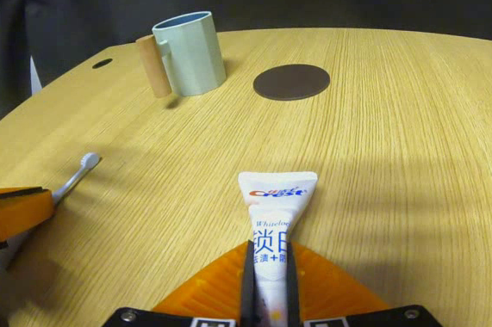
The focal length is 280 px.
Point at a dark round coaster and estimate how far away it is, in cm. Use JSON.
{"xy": [291, 82], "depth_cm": 31.6}
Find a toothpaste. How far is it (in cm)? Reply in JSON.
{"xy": [275, 225], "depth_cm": 14.4}
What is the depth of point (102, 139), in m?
0.278
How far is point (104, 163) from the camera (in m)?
0.242
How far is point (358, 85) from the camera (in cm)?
29.3
